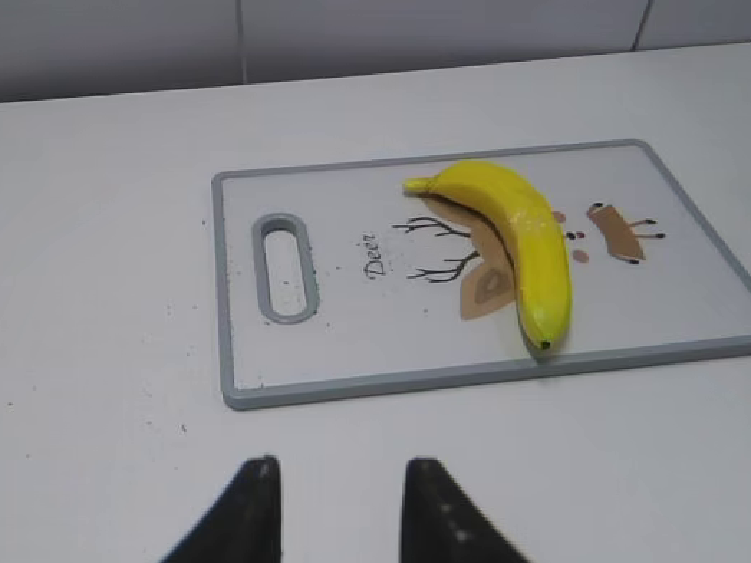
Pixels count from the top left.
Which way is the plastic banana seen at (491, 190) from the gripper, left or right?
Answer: right
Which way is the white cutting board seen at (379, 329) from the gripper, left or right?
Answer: right
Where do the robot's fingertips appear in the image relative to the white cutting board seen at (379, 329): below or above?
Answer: below
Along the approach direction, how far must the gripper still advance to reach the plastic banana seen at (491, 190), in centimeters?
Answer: 39.0
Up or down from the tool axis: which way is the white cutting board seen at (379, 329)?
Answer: down
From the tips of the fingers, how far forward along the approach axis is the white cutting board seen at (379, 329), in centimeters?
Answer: 31.3
